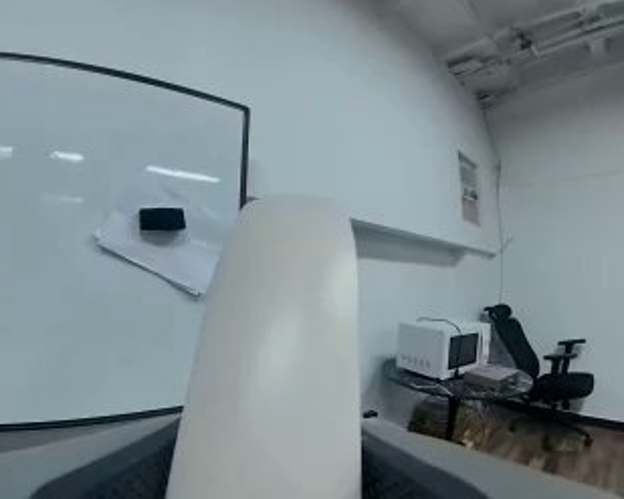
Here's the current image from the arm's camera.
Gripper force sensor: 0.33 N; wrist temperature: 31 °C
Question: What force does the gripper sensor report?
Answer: The gripper force sensor reports 0.33 N.

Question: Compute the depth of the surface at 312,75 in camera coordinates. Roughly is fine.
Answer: 136 centimeters.

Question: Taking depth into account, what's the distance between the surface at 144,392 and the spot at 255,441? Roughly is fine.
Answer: 76 centimeters.

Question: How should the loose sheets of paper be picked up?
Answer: Gently, by the edges, without creasing them.

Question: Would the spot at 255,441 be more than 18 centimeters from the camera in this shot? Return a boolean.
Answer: False

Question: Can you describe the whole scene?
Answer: A pale, rounded object stands up in the middle of the view, in front of a white surface with a dark border that holds some papers and a small black block. To the right, a white appliance that looks like a microwave sits on a dark round table, with a black office chair beside it. The walls are white, and pipes or beams run along the ceiling.

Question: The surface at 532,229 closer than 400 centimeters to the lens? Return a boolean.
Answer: True

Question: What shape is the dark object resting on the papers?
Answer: It is roughly rectangular, like a small block.

